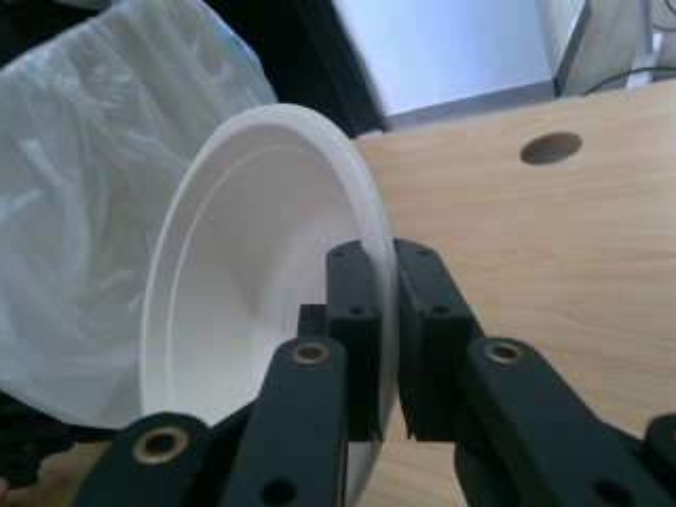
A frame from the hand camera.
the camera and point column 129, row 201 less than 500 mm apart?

Yes

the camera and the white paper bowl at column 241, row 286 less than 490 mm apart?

Yes

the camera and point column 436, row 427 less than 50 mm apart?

No

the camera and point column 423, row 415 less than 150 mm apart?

Yes

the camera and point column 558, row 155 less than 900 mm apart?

Yes

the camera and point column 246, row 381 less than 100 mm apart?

No

